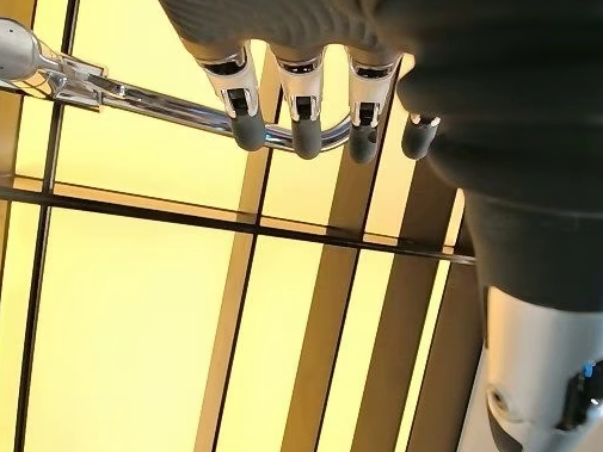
The nearer to the camera, of the surface at (313, 103) and the surface at (537, 447), is the surface at (537, 447).
The estimated distance from the surface at (253, 169) to the surface at (488, 25) is 27 inches.
Relative to the camera, the surface at (183, 407) sits at a depth of 28 inches.
Along the camera's viewing axis, the surface at (283, 8) is 3 inches out.
The photo places the surface at (362, 184) at a depth of 30 inches.
